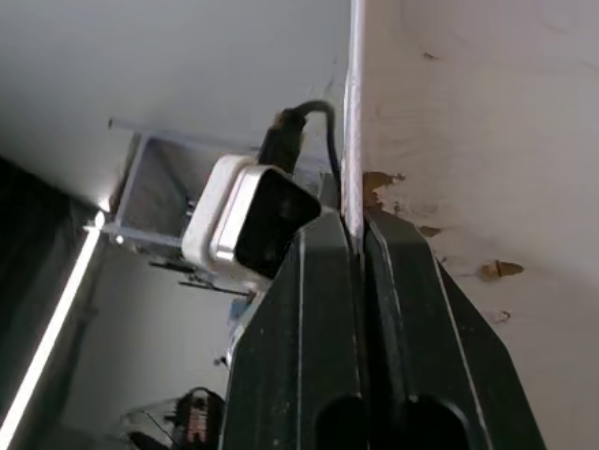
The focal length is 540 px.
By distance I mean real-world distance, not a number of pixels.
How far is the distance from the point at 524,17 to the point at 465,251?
77 millimetres

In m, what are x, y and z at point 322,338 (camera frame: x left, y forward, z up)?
(-0.003, 0.064, -0.013)

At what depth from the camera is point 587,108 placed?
15.1 cm

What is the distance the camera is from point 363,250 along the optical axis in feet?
0.271

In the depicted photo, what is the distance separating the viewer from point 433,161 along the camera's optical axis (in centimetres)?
14.3

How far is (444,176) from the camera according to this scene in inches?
5.56

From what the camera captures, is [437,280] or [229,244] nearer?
[437,280]

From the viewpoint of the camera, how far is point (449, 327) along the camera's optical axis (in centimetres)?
6.7

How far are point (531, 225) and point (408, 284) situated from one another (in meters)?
0.076

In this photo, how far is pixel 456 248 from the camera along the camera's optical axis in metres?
0.137

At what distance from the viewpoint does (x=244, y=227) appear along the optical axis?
179 mm

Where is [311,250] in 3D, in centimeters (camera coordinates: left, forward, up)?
(-0.2, 7.5, -0.3)

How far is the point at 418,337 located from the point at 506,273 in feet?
0.249

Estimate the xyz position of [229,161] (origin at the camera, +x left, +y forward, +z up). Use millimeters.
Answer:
(27, 212, 25)

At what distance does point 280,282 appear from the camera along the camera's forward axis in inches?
2.83

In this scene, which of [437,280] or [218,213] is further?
[218,213]

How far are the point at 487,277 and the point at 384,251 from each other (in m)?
0.068

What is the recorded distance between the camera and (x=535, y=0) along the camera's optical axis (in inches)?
6.31

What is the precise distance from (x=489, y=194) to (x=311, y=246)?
0.078 meters

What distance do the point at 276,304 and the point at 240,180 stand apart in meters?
0.117
